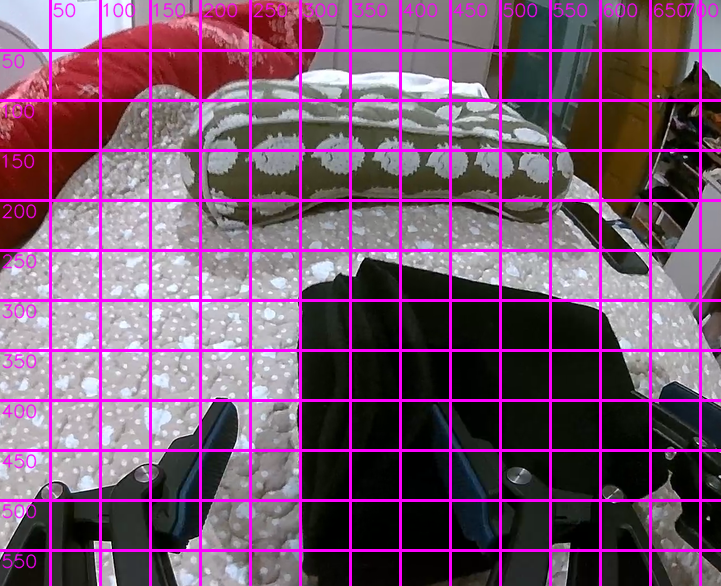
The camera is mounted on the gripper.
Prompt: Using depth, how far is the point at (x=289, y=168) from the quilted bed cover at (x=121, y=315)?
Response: The direct distance between the point at (x=289, y=168) and the quilted bed cover at (x=121, y=315) works out to 17 cm.

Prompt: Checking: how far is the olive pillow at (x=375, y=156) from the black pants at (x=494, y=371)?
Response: From the olive pillow at (x=375, y=156) to the black pants at (x=494, y=371) it is 21 cm.

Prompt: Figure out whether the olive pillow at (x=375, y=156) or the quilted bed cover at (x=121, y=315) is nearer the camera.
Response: Between the quilted bed cover at (x=121, y=315) and the olive pillow at (x=375, y=156), the one that comes first in depth is the quilted bed cover.

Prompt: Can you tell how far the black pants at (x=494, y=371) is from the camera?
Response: In this image, the depth of the black pants at (x=494, y=371) is roughly 15 cm.

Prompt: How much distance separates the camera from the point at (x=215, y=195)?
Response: The camera depth at the point at (x=215, y=195) is 27 cm.

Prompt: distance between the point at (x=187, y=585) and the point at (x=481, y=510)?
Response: The direct distance between the point at (x=187, y=585) and the point at (x=481, y=510) works out to 13 cm.

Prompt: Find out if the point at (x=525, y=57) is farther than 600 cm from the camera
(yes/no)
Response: No.

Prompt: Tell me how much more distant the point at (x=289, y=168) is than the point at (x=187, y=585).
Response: Depth-wise, the point at (x=289, y=168) exceeds the point at (x=187, y=585) by 16 cm.

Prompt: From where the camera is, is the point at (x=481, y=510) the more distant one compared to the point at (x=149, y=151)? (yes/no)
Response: No.

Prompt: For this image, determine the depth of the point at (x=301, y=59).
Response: From where the picture was taken, the point at (x=301, y=59) is about 100 cm away.

